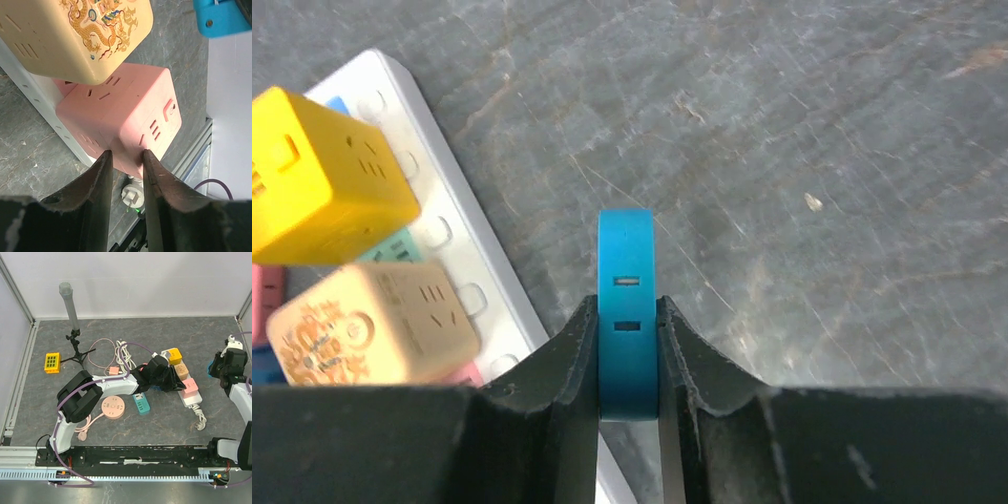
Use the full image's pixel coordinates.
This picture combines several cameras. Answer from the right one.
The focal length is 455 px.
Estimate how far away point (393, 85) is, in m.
0.249
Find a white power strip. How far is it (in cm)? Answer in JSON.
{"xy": [458, 236], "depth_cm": 24.1}
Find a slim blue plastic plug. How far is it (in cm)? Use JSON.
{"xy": [626, 252], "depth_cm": 12.8}
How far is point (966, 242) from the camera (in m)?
0.229
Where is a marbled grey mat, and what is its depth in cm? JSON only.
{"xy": [874, 156], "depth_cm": 23.8}
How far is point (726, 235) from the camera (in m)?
0.249
